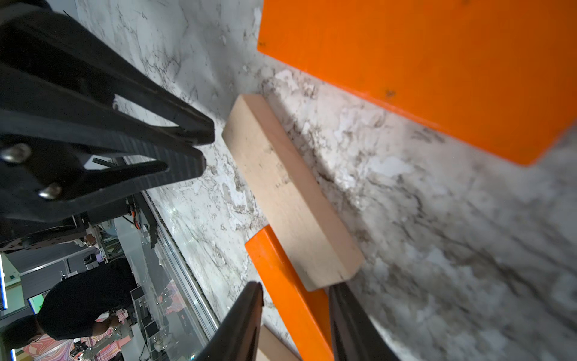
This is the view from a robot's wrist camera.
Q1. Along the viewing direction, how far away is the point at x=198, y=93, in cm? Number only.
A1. 14.6

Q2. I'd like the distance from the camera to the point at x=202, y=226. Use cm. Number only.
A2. 20.0

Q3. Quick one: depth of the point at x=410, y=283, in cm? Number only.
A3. 7.6

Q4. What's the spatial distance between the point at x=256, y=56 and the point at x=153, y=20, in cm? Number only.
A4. 13.3

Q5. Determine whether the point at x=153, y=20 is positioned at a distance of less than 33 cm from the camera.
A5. yes

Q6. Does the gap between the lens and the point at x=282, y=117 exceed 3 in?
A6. yes

